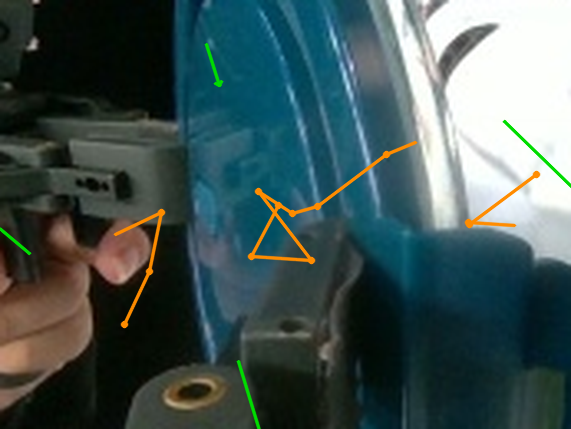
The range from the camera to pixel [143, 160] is 22.4 cm.
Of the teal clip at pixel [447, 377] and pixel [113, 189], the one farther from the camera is pixel [113, 189].
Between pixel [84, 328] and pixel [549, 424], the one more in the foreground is pixel [549, 424].
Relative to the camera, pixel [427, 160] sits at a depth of 9.8 cm.
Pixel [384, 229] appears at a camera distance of 9.2 cm.
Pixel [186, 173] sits 23.0 cm from the camera.
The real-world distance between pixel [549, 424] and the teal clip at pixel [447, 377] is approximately 2.5 cm.
